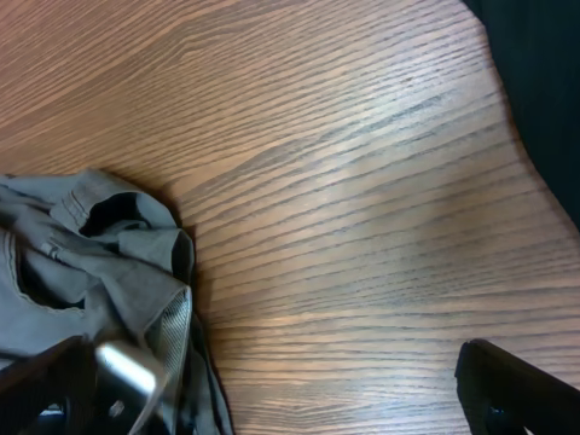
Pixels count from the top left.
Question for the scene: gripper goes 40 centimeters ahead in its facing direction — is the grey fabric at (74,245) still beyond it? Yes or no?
No.
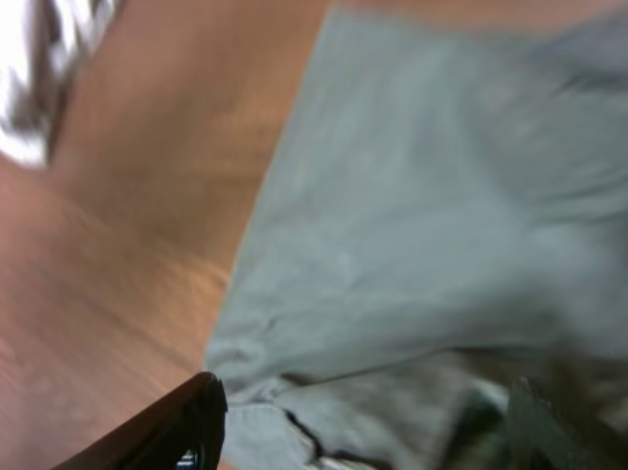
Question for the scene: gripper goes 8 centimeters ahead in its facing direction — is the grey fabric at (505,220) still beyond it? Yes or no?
Yes.
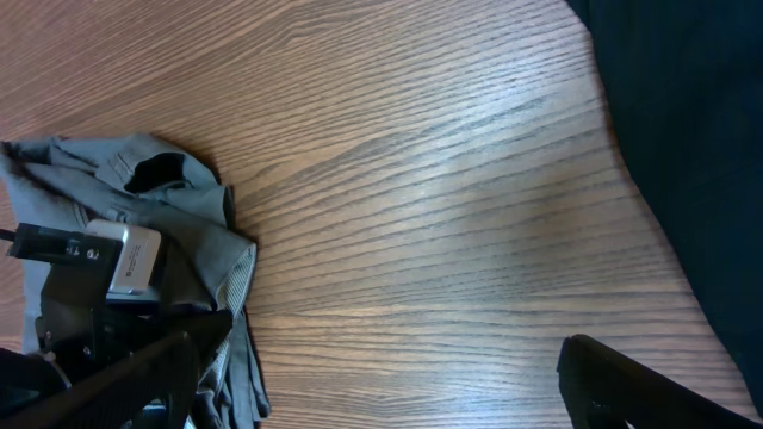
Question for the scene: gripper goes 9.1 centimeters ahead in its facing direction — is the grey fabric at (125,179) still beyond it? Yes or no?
Yes.
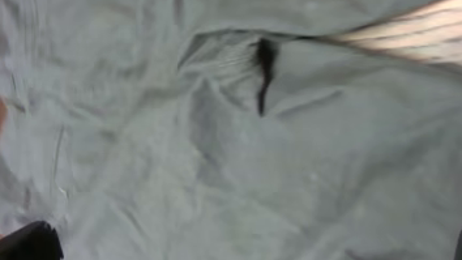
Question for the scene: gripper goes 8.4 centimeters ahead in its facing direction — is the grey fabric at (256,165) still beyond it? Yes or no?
Yes.
